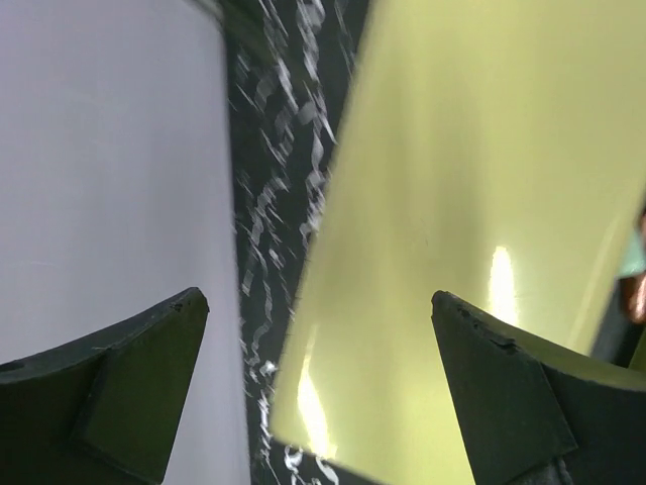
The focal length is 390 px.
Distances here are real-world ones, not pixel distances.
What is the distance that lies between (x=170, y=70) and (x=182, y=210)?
14.8cm

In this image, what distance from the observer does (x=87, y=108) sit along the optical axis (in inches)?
12.59

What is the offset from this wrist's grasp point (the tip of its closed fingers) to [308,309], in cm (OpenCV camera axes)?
(-0.7, 1.7, 7.8)

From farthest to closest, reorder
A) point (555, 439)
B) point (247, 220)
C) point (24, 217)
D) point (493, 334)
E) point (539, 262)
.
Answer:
point (247, 220)
point (24, 217)
point (539, 262)
point (493, 334)
point (555, 439)

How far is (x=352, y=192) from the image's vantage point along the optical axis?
22.0 centimetres

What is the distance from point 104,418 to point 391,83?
20.2 cm

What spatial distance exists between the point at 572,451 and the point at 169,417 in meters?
0.101

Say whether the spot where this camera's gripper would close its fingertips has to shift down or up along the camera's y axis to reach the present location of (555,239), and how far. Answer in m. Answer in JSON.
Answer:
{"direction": "up", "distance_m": 0.022}

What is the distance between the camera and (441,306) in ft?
0.456

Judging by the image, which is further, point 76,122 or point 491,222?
point 76,122

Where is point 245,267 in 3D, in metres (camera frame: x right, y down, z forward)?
(-0.095, 0.025, 0.475)

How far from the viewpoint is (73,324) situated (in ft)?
0.983

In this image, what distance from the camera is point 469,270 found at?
0.660 feet

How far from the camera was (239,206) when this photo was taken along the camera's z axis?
477 millimetres

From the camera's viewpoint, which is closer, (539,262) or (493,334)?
(493,334)

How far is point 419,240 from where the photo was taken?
0.683ft

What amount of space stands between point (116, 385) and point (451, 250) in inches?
6.51

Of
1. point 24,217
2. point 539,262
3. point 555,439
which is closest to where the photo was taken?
point 555,439

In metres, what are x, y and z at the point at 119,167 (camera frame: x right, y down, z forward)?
(-0.181, -0.070, 0.346)

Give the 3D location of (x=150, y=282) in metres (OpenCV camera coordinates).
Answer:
(-0.165, 0.034, 0.372)

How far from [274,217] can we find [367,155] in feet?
0.833

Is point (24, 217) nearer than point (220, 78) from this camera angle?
Yes

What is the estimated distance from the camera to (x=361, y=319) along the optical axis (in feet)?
0.709

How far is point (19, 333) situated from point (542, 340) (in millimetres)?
313

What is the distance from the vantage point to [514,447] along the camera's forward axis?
0.087 metres

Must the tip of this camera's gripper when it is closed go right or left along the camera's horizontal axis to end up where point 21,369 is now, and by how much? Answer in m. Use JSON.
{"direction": "left", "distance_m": 0.052}

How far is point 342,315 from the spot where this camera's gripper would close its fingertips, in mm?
73
